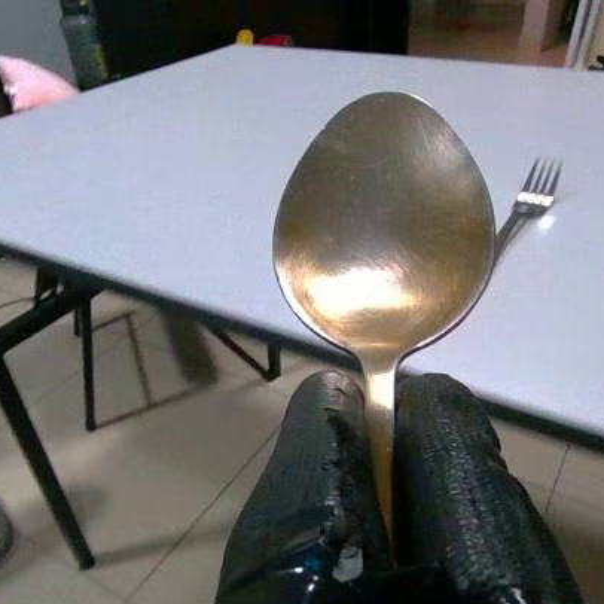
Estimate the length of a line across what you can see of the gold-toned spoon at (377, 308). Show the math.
Actual span ≈ 3.5 cm
Edges: (274, 270), (445, 334)
Apparent span = √((445 − 274)² + (334 − 270)²) = 183 px
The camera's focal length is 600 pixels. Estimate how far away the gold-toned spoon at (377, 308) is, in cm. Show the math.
Depth = focal length × actual span ÷ apparent span = 600 × 3.5 ÷ 183 = 11.5 cm
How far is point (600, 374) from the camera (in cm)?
28.9
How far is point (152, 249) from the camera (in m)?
0.412
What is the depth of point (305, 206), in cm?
11.8
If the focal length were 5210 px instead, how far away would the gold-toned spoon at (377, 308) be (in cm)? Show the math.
Depth = focal length × actual span ÷ apparent span = 5210 × 3.5 ÷ 183 = 99.6 cm
